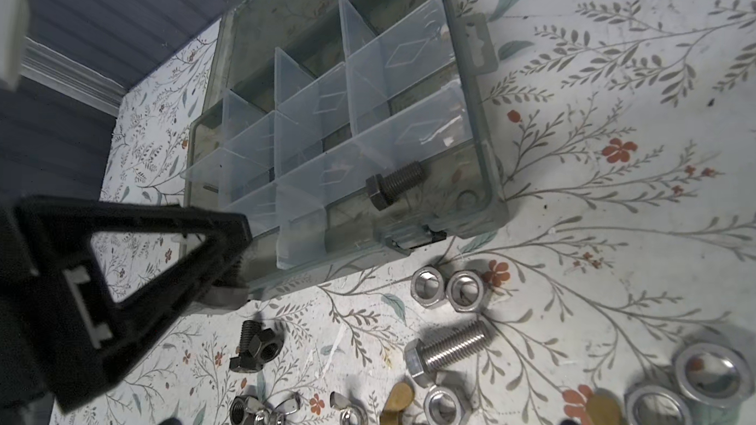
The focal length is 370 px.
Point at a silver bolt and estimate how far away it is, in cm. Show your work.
Position in the image: (426, 359)
Edge pixels: (408, 372), (482, 320)
Size in the image = √((482 − 408)² + (372 − 320)²) = 90 px
Physical size ≈ 5.1 cm
Depth = focal length × physical size / size in the image = 370 × 5.1 / 90 = 21.0 cm
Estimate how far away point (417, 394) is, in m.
0.236
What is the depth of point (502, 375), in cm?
20.9
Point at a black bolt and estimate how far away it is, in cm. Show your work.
Position in the image: (386, 188)
Edge pixels: (369, 197), (423, 169)
Size in the image = √((423 − 369)² + (197 − 169)²) = 61 px
Physical size ≈ 4.2 cm
Depth = focal length × physical size / size in the image = 370 × 4.2 / 61 = 25.5 cm
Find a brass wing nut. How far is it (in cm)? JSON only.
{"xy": [401, 397], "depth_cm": 23.5}
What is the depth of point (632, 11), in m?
0.212
